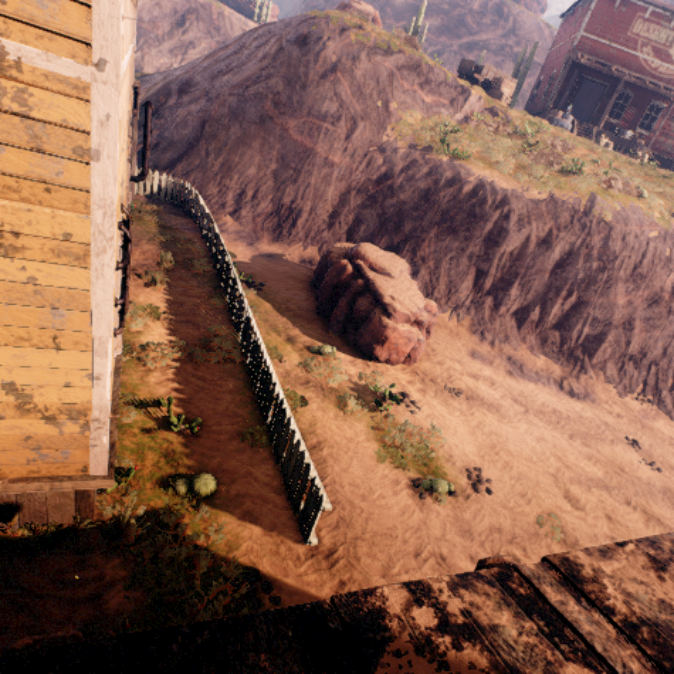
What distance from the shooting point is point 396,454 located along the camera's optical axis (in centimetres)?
843

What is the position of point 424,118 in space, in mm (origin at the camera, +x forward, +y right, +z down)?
(21588, 4079, -9828)

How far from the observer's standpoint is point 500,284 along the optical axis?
16.1m

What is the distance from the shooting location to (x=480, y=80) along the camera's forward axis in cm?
2521

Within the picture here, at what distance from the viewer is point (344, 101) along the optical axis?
1933 cm

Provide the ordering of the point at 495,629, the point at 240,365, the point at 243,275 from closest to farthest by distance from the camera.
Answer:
the point at 495,629, the point at 240,365, the point at 243,275

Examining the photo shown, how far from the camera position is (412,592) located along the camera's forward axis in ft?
6.15

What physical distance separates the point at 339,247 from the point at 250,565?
1081 cm

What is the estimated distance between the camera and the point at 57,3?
3287 mm

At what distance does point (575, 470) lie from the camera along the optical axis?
9857 millimetres

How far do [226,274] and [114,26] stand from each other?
365 inches

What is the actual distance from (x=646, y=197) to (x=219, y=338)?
55.3 feet

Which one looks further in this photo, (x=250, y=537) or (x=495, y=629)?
(x=250, y=537)

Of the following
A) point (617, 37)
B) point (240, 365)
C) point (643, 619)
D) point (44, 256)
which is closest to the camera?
point (643, 619)

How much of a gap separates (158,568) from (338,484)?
3125 mm

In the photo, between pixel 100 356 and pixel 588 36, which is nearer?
pixel 100 356

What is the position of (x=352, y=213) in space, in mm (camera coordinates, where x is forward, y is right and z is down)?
(18056, 656, -4665)

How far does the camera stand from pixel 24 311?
13.6 ft

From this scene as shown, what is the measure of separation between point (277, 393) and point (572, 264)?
40.9 ft

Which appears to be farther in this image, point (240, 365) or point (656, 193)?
point (656, 193)

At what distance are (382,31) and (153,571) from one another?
25.0m

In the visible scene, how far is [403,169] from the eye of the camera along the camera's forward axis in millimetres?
18108

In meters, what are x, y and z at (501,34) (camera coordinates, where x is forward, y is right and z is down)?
(53.49, 18.59, -33.46)
